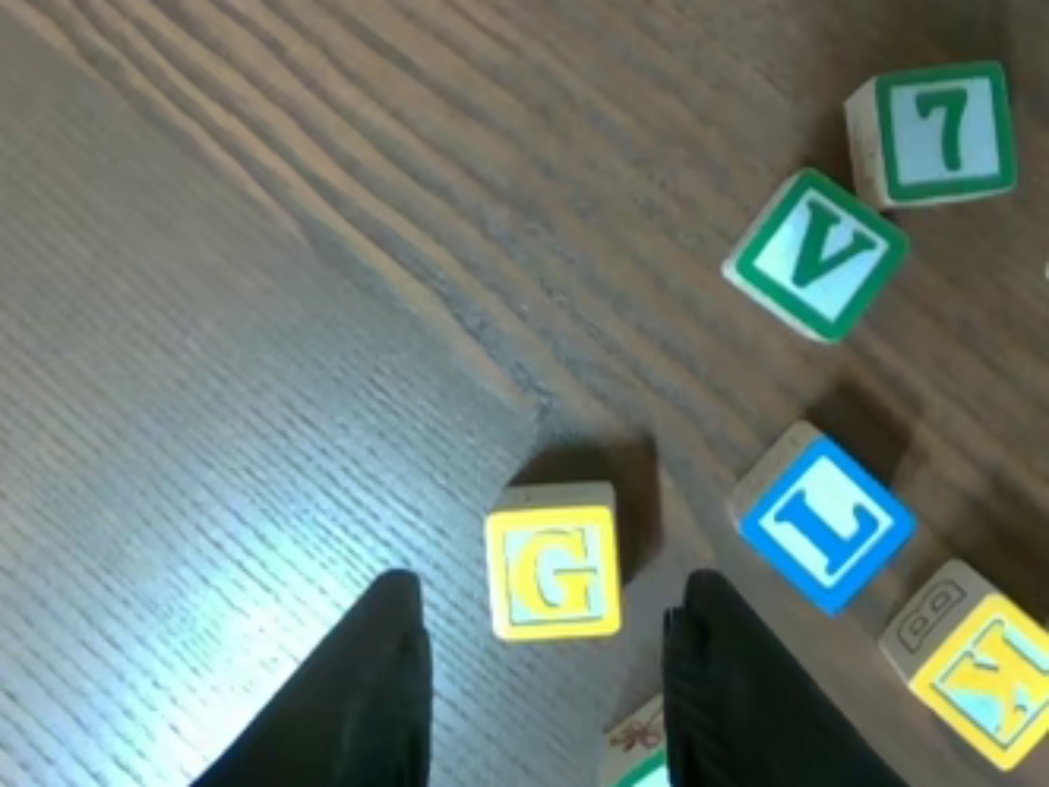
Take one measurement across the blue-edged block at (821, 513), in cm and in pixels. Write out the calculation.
True size: about 2.9 cm
Edge pixels: (776, 563), (861, 470)
Apparent size = sqrt((861 - 776)^2 + (563 - 470)^2) = 126 px
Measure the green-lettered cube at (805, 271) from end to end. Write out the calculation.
True size: about 3.2 cm
Edge pixels: (774, 314), (857, 202)
Apparent size = sqrt((857 - 774)^2 + (314 - 202)^2) = 139 px
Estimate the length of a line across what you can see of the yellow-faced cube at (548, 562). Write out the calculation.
True size: about 3.0 cm
Edge pixels: (486, 566), (616, 558)
Apparent size = sqrt((616 - 486)^2 + (566 - 558)^2) = 130 px
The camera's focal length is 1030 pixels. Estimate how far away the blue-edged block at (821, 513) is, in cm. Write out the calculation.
Distance = focal length * true size / apparent size = 1030 * 2.9 / 126 = 23.7 cm
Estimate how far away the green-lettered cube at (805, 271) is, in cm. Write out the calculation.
Distance = focal length * true size / apparent size = 1030 * 3.2 / 139 = 23.7 cm
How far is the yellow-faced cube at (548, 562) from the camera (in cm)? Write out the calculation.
Distance = focal length * true size / apparent size = 1030 * 3.0 / 130 = 23.8 cm
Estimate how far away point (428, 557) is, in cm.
27.3
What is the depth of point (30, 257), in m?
0.283
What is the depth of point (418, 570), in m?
0.273
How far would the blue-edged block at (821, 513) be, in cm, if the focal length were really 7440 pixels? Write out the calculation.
Distance = focal length * true size / apparent size = 7440 * 2.9 / 126 = 171.2 cm
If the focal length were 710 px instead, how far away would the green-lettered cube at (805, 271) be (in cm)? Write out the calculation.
Distance = focal length * true size / apparent size = 710 * 3.2 / 139 = 16.3 cm
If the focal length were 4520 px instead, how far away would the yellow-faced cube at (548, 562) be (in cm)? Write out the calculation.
Distance = focal length * true size / apparent size = 4520 * 3.0 / 130 = 104.3 cm
